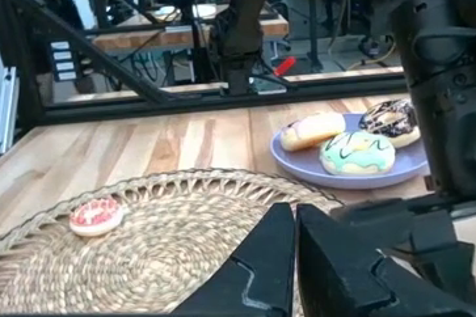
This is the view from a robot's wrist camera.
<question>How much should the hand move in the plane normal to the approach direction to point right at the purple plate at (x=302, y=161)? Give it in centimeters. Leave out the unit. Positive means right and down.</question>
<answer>4, 13</answer>
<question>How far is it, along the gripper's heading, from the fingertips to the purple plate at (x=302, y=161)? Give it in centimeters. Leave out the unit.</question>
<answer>38</answer>
